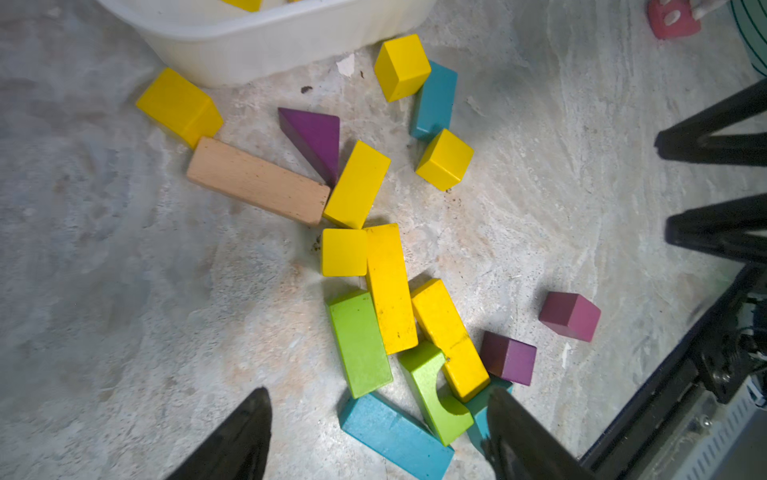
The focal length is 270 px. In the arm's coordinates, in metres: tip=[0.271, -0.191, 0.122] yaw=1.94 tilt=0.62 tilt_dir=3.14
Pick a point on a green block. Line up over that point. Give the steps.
Green block: at (358, 345)
Going straight down, the gripper lands at: (346, 339)
Offset right in the picture ~ 0.008 m
Offset up in the picture ~ -0.004 m
Picture right, in the arm's axes = (cos(yaw), sin(yaw)) = (cos(1.94), sin(1.94)) = (-0.361, 0.933)
Picture up, in the arm's axes = (-sin(yaw), cos(yaw)) = (-0.933, -0.361)
Move = offset right * picture right + offset up * picture up = 0.008 * (-0.361, 0.933) + (-0.004) * (-0.933, -0.361) = (0.001, 0.009) m
Goal = tip + move = (0.271, -0.191) + (0.001, 0.009) = (0.272, -0.182) m
Length of the move = sqrt(0.001**2 + 0.009**2) = 0.009 m
Lined up before moving (within 0.02 m)? 0.009 < 0.02, so yes
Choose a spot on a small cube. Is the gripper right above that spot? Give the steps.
Small cube: at (343, 252)
Going straight down, the gripper lands at: (346, 339)
Offset right in the picture ~ -0.003 m
Offset up in the picture ~ 0.054 m
Picture right, in the arm's axes = (cos(yaw), sin(yaw)) = (cos(1.94), sin(1.94)) = (-0.361, 0.933)
Picture up, in the arm's axes = (-sin(yaw), cos(yaw)) = (-0.933, -0.361)
Move = offset right * picture right + offset up * picture up = -0.003 * (-0.361, 0.933) + 0.054 * (-0.933, -0.361) = (-0.049, -0.022) m
Goal = tip + move = (0.271, -0.191) + (-0.049, -0.022) = (0.222, -0.213) m
Length of the move = sqrt((-0.049)**2 + (-0.022)**2) = 0.054 m
Lined up (within 0.02 m)? 0.054 >= 0.02, so no
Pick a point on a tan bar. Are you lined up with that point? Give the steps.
Tan bar: at (257, 181)
Going straight down, the gripper lands at: (346, 339)
Offset right in the picture ~ -0.060 m
Offset up in the picture ~ 0.099 m
Picture right, in the arm's axes = (cos(yaw), sin(yaw)) = (cos(1.94), sin(1.94)) = (-0.361, 0.933)
Picture up, in the arm's axes = (-sin(yaw), cos(yaw)) = (-0.933, -0.361)
Move = offset right * picture right + offset up * picture up = -0.060 * (-0.361, 0.933) + 0.099 * (-0.933, -0.361) = (-0.071, -0.092) m
Goal = tip + move = (0.271, -0.191) + (-0.071, -0.092) = (0.200, -0.283) m
Length of the move = sqrt((-0.071)**2 + (-0.092)**2) = 0.116 m
Lined up (within 0.02 m)? 0.116 >= 0.02, so no
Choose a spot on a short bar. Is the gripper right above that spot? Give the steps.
Short bar: at (356, 185)
Going straight down, the gripper lands at: (346, 339)
Offset right in the picture ~ 0.008 m
Offset up in the picture ~ 0.102 m
Picture right, in the arm's axes = (cos(yaw), sin(yaw)) = (cos(1.94), sin(1.94)) = (-0.361, 0.933)
Picture up, in the arm's axes = (-sin(yaw), cos(yaw)) = (-0.933, -0.361)
Move = offset right * picture right + offset up * picture up = 0.008 * (-0.361, 0.933) + 0.102 * (-0.933, -0.361) = (-0.098, -0.029) m
Goal = tip + move = (0.271, -0.191) + (-0.098, -0.029) = (0.173, -0.220) m
Length of the move = sqrt((-0.098)**2 + (-0.029)**2) = 0.102 m
Lined up (within 0.02 m)? 0.102 >= 0.02, so no
